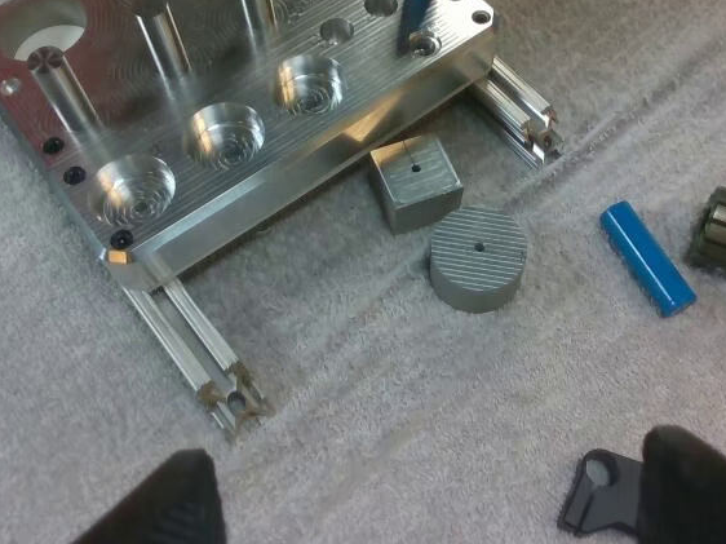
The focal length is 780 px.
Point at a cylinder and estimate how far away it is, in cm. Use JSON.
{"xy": [153, 13], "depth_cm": 37.6}
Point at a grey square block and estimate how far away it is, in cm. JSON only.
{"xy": [420, 189], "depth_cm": 41.4}
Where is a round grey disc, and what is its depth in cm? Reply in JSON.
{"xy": [477, 246], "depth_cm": 40.2}
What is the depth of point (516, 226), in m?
0.40
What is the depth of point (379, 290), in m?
0.42
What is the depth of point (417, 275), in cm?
42.2
